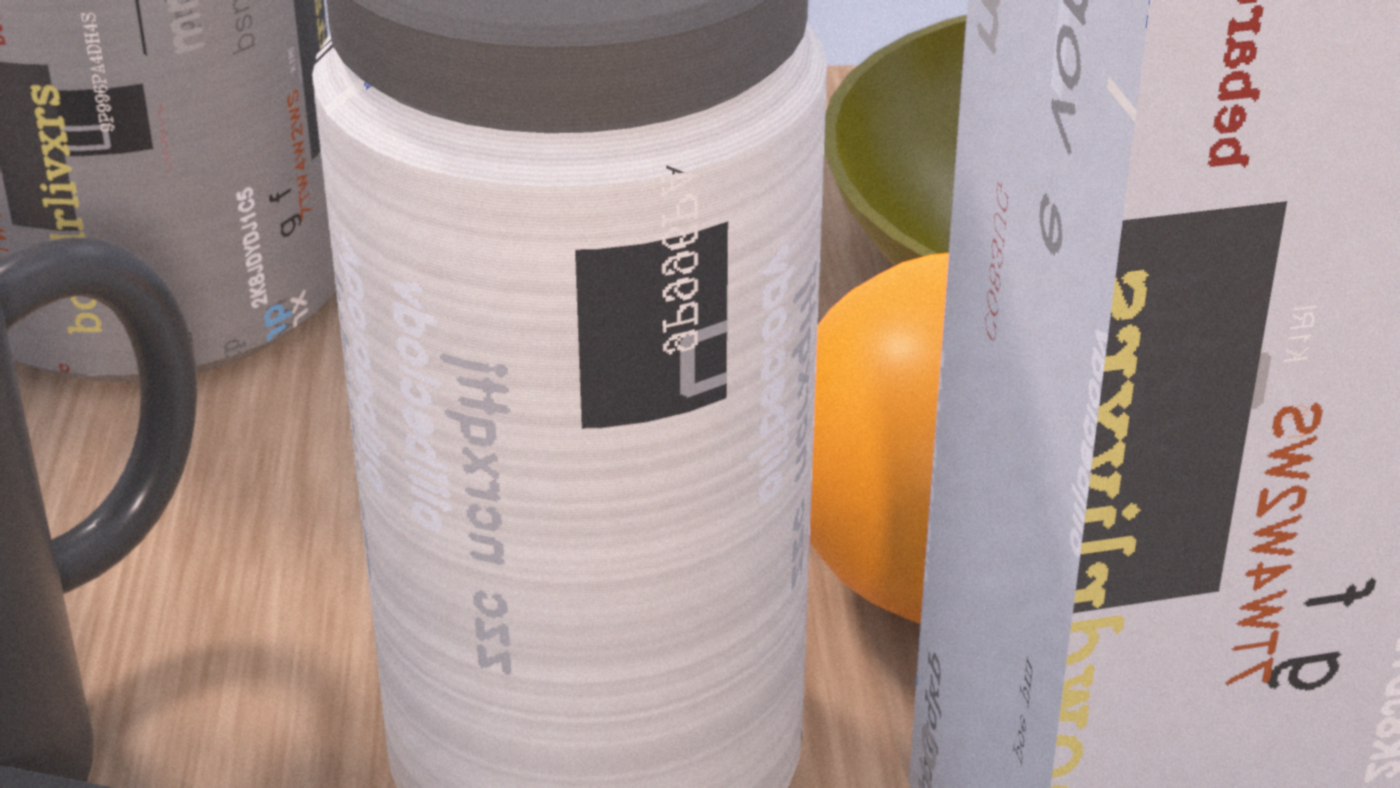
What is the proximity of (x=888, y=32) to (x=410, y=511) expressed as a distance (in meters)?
2.452

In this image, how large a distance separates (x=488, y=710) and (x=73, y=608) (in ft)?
0.387

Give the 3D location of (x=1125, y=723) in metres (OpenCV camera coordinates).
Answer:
(0.057, 0.044, 0.297)

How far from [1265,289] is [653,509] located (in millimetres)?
93

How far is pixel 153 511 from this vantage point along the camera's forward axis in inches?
15.51

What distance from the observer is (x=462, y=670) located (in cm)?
33.2

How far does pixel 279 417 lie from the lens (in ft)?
1.526

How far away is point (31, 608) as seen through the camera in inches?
13.72

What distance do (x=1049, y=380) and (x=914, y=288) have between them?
109 millimetres

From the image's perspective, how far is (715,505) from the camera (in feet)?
1.036

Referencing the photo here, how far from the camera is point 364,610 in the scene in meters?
0.415

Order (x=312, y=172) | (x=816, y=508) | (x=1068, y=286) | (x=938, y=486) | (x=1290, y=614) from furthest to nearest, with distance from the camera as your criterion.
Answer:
(x=312, y=172) > (x=816, y=508) > (x=938, y=486) > (x=1290, y=614) > (x=1068, y=286)

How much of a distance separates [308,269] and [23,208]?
0.062 meters

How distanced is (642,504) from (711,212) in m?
0.046

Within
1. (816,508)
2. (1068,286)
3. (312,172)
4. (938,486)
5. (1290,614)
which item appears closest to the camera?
(1068,286)

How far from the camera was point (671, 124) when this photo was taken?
28.3 centimetres

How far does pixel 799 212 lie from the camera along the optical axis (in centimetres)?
30.3

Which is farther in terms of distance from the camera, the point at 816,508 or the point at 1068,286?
the point at 816,508

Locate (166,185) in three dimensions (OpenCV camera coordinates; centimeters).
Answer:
(-10.7, -4.2, 44.5)

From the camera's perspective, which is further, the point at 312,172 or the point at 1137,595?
the point at 312,172

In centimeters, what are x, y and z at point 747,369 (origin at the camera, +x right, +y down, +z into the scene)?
(0.7, -0.3, 30.7)

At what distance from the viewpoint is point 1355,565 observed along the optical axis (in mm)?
290

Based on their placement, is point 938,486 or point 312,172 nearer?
point 938,486
